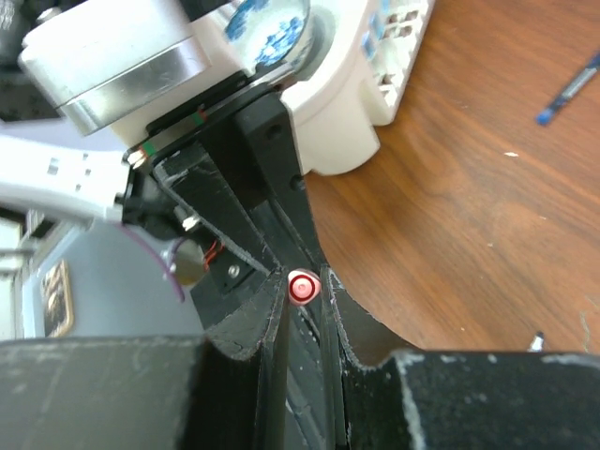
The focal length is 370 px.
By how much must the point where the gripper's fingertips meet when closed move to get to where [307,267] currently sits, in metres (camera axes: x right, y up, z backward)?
(0.001, -0.002, -0.052)

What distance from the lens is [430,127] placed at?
0.389m

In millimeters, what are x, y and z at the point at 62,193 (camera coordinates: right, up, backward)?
(-238, 36, -354)

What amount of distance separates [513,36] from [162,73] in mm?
399

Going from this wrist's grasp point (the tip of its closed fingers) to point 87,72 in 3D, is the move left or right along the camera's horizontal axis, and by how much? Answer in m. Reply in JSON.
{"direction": "left", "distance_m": 0.053}

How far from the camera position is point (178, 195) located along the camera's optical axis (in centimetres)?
15.0

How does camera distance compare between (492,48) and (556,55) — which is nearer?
(556,55)

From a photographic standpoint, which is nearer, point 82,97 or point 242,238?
point 82,97

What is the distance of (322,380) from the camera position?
37.3 cm

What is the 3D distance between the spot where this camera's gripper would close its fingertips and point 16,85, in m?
0.179

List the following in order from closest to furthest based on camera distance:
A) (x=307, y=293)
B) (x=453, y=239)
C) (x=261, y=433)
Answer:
(x=261, y=433) < (x=307, y=293) < (x=453, y=239)

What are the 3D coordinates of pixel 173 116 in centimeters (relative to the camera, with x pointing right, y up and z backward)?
(-5.4, 4.6, -14.9)

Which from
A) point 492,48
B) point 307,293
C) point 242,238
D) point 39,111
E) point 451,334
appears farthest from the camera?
point 492,48

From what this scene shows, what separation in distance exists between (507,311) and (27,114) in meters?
0.366

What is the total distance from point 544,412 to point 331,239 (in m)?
0.387

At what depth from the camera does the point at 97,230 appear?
0.691 metres

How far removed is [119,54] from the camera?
0.092 m

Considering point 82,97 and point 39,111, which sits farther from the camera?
point 39,111

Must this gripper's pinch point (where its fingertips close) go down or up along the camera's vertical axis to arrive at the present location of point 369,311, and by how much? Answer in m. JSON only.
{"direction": "down", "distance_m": 0.063}

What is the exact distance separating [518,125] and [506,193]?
69 mm

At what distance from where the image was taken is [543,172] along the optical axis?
320 millimetres

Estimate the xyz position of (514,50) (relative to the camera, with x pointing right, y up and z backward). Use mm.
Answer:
(207, 181, -364)

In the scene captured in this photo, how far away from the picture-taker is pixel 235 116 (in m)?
0.151

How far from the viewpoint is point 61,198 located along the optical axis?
356 millimetres

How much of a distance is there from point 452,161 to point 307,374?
26.3 cm

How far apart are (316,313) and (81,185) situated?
273 mm

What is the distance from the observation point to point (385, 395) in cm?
3.9
